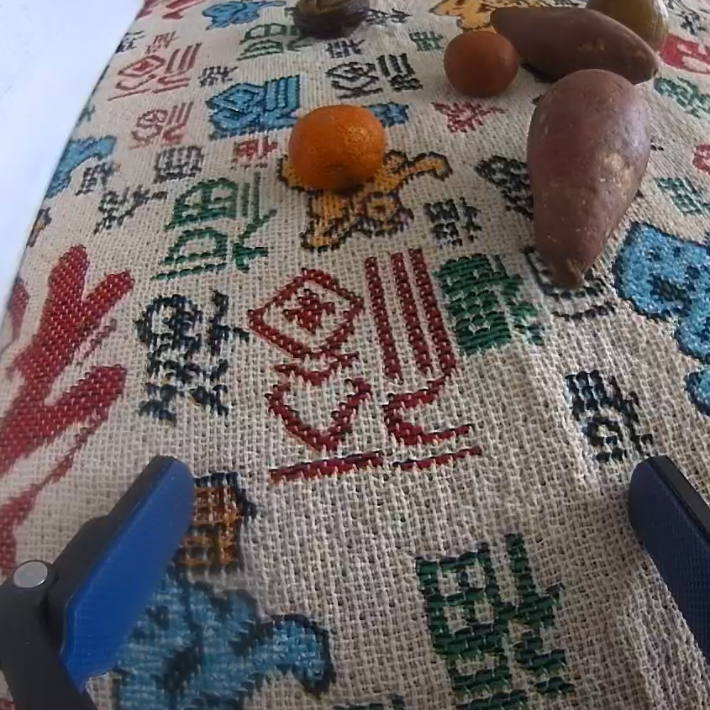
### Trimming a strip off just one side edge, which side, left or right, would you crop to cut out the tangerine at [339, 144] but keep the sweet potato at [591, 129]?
left

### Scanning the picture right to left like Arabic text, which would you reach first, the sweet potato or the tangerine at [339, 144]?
the sweet potato

